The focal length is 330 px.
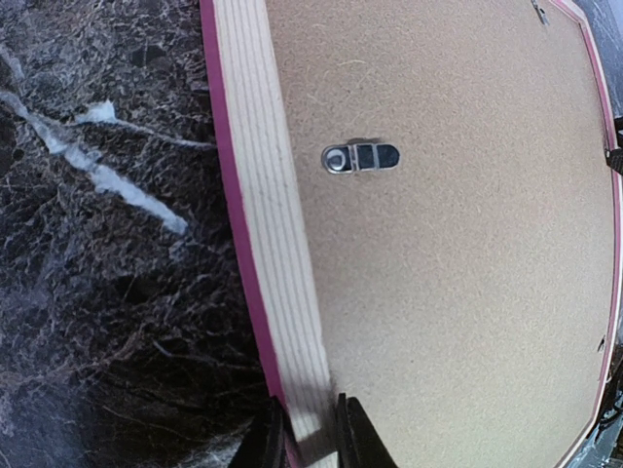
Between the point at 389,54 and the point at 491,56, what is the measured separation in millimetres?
68

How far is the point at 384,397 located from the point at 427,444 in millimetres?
42

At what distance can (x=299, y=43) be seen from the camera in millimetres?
90

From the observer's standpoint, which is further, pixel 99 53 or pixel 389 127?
pixel 389 127

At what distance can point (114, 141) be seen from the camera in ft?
0.26

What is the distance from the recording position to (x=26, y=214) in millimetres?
70

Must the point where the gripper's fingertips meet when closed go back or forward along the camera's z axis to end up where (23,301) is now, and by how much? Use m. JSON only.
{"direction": "back", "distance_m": 0.023}

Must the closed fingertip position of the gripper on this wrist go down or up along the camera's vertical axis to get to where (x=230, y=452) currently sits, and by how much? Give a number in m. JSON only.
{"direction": "down", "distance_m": 0.020}

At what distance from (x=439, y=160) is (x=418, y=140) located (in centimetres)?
1.2

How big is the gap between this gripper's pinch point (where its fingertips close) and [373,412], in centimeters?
2.7

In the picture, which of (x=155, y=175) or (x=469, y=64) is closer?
(x=155, y=175)

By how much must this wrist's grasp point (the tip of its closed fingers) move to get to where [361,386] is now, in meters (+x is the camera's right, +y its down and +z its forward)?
(0.017, -0.004, 0.010)

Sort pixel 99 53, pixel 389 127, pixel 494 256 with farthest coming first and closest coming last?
pixel 494 256 > pixel 389 127 > pixel 99 53

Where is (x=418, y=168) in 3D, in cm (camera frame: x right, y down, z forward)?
(3.9, -2.3, 10.6)

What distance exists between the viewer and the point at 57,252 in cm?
7.4

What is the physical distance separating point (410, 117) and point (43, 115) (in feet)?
0.38

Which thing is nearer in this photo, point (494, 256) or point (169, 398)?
point (169, 398)

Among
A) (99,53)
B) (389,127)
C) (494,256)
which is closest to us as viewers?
(99,53)

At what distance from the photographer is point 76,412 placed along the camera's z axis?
7.6cm

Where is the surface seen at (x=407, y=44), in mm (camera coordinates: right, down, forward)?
(38, -70, 105)

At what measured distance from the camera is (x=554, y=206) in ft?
0.49

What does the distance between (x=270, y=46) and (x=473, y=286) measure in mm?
112

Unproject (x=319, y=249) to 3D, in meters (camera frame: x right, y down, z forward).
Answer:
(0.005, 0.004, 0.096)

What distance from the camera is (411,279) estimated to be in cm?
10.8

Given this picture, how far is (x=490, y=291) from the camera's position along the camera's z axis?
124mm

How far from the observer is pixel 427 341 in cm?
11.2

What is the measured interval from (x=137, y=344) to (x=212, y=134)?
0.210 ft
